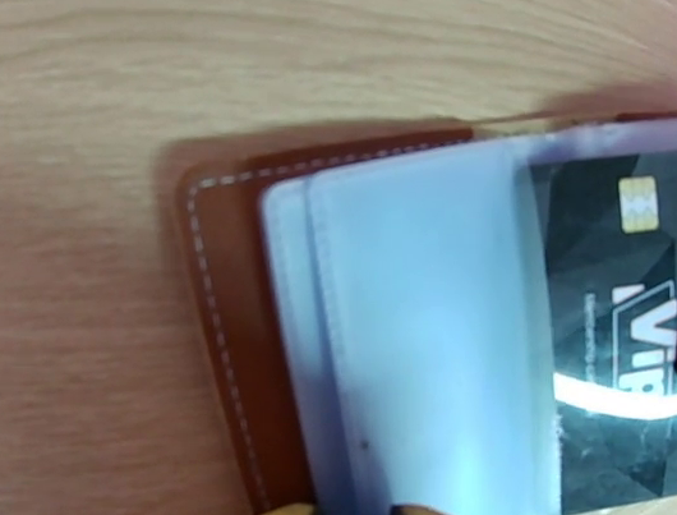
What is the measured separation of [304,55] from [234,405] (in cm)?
6.1

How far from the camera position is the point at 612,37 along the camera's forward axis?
12.0 cm

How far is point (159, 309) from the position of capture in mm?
82

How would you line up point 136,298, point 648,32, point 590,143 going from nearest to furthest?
1. point 136,298
2. point 590,143
3. point 648,32

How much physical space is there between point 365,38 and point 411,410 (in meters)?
0.068

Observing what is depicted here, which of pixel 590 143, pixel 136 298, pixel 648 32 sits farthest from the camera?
pixel 648 32

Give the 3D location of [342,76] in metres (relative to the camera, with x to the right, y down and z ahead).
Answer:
(0.001, -0.032, 0.091)

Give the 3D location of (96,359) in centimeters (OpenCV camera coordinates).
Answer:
(-3.9, 1.6, 7.8)

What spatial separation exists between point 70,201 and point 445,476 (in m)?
0.085

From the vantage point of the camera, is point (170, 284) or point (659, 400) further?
point (659, 400)

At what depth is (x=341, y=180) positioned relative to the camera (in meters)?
0.086

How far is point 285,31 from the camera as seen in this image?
87 mm

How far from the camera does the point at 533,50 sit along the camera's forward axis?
4.28 inches

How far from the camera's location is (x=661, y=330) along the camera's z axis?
10.2cm

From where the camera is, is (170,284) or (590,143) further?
(590,143)

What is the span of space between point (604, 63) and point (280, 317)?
10.3 centimetres

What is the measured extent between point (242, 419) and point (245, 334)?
15 mm

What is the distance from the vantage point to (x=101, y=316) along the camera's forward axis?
0.078 metres

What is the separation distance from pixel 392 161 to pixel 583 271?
4.7 centimetres

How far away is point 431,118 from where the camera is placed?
3.90 inches

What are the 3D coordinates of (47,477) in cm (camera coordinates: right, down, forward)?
(-5.0, 3.7, 7.5)

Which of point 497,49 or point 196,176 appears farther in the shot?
point 497,49

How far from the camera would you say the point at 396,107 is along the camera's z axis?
9.6 cm
